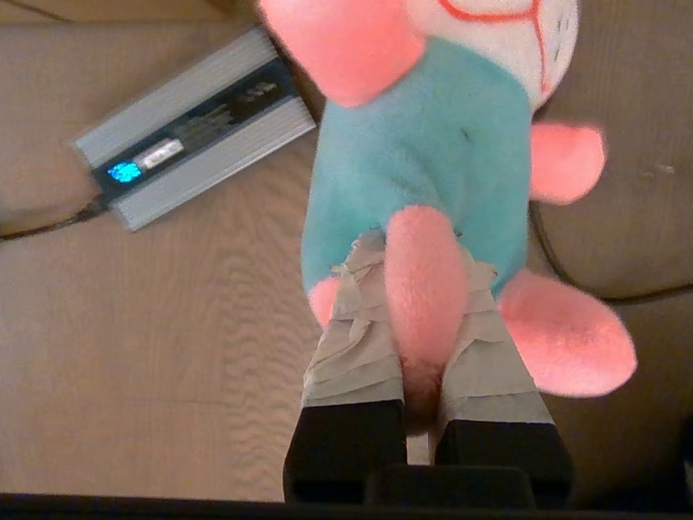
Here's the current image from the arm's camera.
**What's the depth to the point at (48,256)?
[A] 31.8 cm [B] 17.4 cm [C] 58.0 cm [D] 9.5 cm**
[C] 58.0 cm

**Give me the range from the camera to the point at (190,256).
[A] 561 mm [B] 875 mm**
[A] 561 mm

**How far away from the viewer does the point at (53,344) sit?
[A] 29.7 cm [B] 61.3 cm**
[B] 61.3 cm

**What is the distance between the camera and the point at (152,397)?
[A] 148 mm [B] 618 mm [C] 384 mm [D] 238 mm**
[B] 618 mm

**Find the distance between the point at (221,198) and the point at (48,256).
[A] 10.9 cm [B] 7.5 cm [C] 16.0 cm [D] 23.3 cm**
[D] 23.3 cm

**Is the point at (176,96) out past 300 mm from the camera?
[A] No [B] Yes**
[B] Yes

